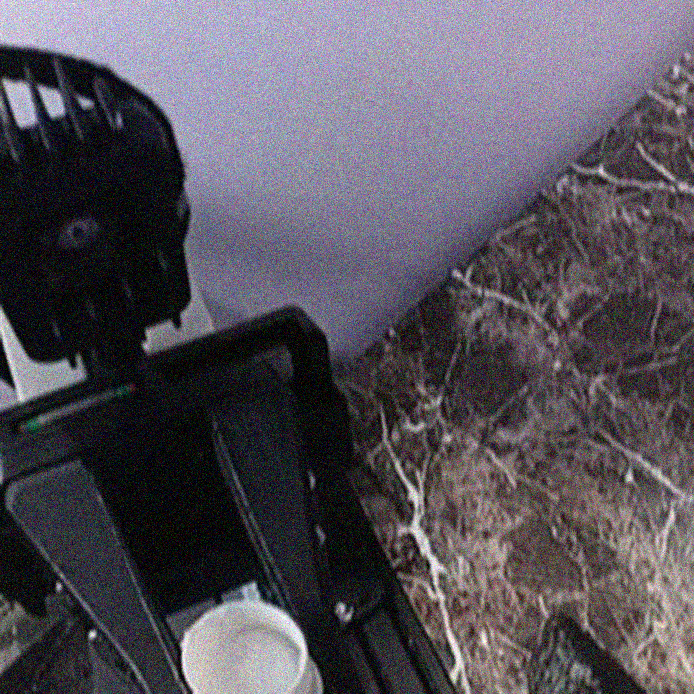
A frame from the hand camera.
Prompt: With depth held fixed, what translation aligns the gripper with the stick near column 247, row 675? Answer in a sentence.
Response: Go 1.0 cm to the left and 1.7 cm down.

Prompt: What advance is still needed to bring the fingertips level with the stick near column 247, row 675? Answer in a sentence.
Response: The stick near column 247, row 675 is 0.8 cm ahead.

